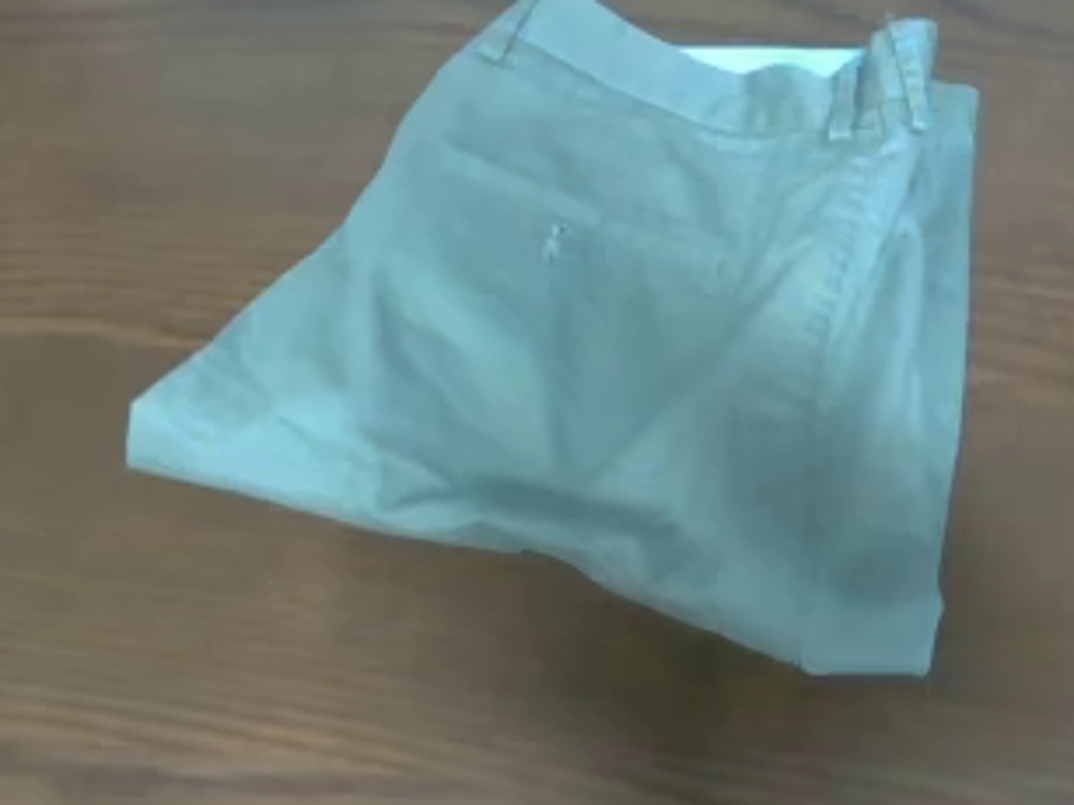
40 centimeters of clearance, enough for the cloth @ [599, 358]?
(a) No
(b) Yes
b
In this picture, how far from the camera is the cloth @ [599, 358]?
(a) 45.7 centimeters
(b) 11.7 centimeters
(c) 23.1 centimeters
a
